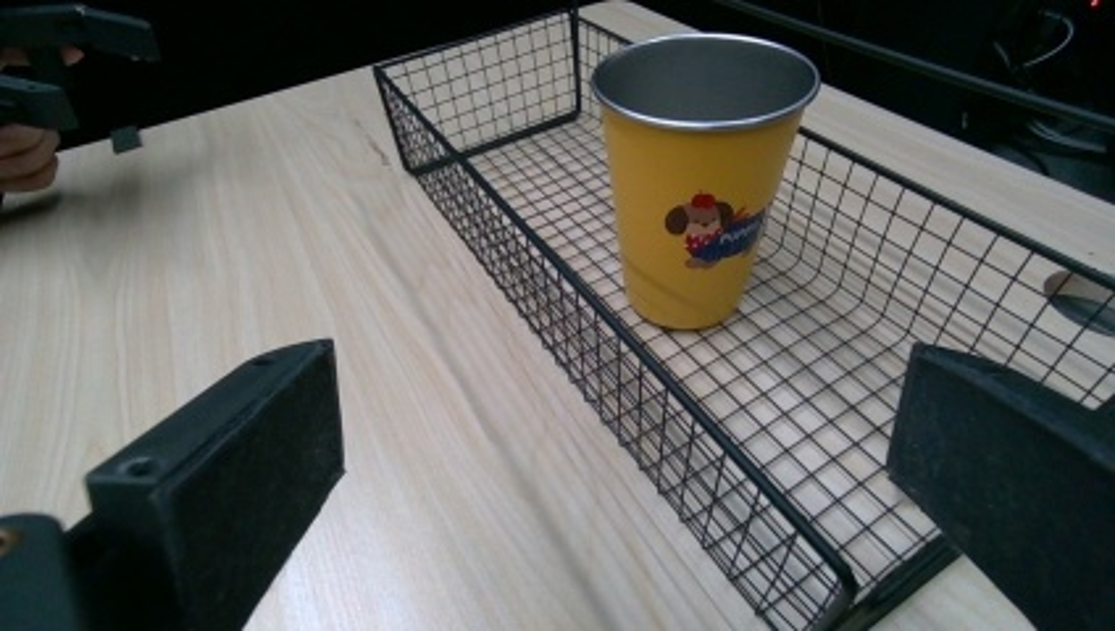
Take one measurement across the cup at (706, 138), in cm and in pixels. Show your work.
Physical span: about 13.0 cm
Endpoints: (706, 35), (706, 327)
Apparent span = 327 - 35 = 292 px
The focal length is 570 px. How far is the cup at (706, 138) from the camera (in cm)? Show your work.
Distance = focal length * physical span / apparent span = 570 * 13.0 / 292 = 25.4 cm
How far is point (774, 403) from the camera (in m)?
0.246
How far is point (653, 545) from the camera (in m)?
0.210
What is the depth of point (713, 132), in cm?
19.3
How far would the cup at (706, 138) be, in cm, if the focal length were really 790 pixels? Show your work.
Distance = focal length * physical span / apparent span = 790 * 13.0 / 292 = 35.2 cm
